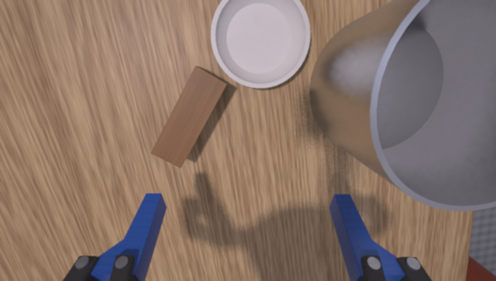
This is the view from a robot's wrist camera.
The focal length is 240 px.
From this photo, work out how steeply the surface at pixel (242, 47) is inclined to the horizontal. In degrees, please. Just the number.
0
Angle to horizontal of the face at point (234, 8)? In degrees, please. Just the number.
52
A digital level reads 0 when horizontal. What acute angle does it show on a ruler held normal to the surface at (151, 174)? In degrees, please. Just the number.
90
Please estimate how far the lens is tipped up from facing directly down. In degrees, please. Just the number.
15
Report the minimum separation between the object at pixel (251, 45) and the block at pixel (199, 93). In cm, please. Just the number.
0.4
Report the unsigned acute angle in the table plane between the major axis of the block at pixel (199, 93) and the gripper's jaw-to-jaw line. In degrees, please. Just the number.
60
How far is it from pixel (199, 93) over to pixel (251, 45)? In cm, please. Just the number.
4.5
